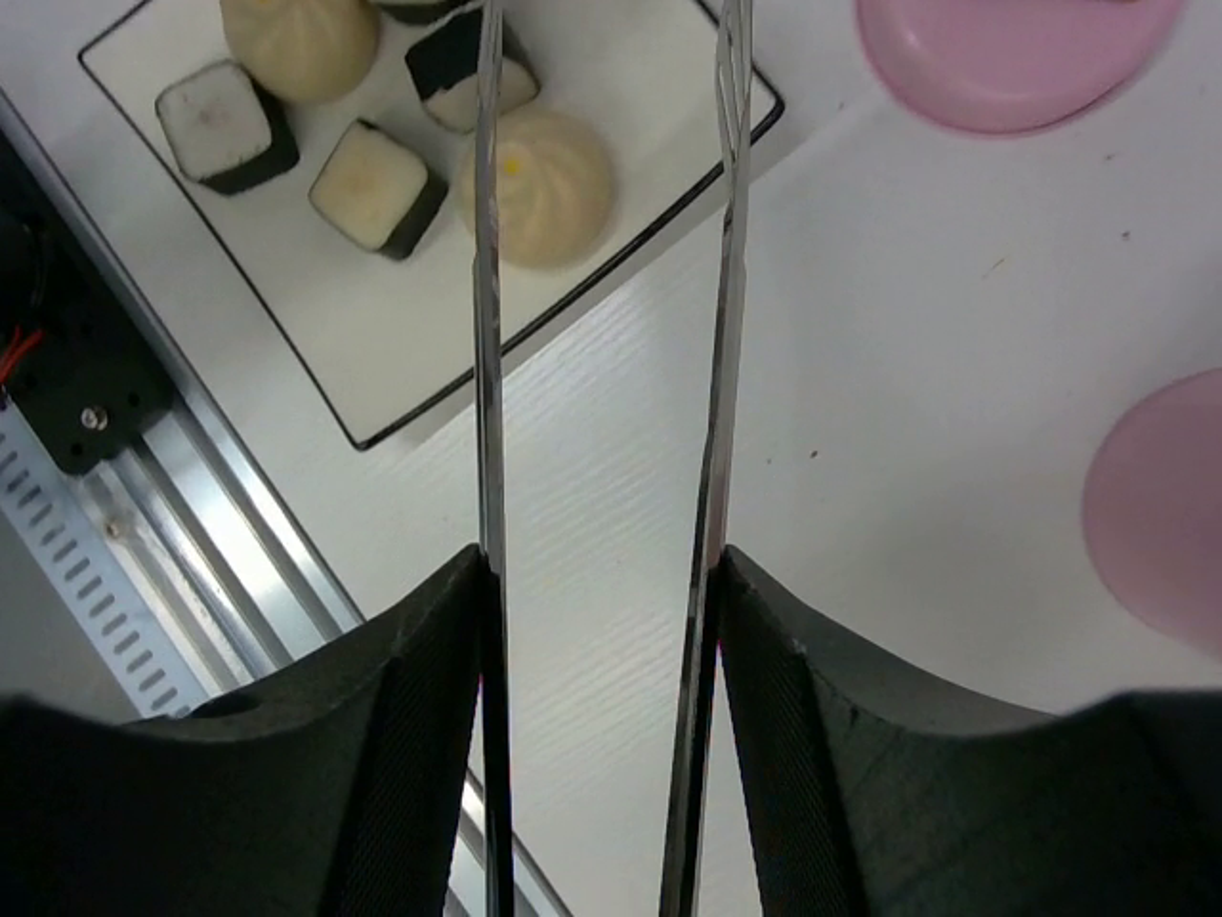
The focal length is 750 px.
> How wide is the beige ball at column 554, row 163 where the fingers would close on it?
approximately 4.4 centimeters
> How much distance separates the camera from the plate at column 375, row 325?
approximately 31.5 centimeters
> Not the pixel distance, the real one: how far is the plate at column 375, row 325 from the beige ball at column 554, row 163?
approximately 10.5 centimeters
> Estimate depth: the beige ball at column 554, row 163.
approximately 26.8 centimeters
